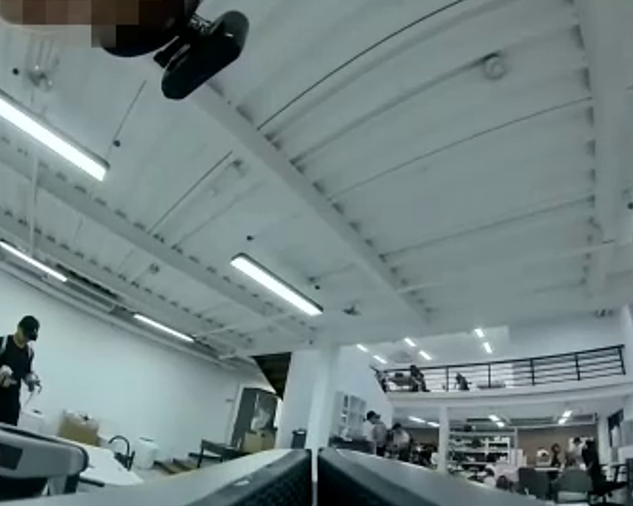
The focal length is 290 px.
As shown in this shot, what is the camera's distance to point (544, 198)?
187.7 centimetres

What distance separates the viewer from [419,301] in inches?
132.38

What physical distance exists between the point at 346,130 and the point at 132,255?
334.8cm

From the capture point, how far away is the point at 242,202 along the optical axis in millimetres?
2519

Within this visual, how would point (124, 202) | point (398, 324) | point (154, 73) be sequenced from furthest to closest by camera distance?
point (398, 324) > point (124, 202) > point (154, 73)

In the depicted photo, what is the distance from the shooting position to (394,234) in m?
2.550

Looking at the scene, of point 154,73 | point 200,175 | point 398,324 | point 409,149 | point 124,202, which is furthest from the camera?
point 398,324

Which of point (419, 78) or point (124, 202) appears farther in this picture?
point (124, 202)

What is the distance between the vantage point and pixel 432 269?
9.334ft

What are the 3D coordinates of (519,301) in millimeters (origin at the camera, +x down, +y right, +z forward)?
(502, 2431, 2980)

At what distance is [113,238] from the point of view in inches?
131.34

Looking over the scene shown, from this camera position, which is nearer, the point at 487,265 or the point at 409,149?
the point at 409,149

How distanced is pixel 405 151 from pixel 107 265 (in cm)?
442.8

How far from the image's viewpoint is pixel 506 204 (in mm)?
2017

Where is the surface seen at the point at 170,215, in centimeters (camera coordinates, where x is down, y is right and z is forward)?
(-41.1, -148.8, 281.3)

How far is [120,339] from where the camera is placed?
4662mm

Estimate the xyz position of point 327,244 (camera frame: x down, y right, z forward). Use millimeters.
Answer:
(-85, 109, 2789)

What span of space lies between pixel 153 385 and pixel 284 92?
536.8cm

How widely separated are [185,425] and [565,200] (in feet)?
21.199

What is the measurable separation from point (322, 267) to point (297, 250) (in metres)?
0.354

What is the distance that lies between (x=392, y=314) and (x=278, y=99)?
2.930 metres

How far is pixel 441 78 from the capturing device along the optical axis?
1449 millimetres

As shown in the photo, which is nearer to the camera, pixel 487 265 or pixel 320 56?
pixel 320 56
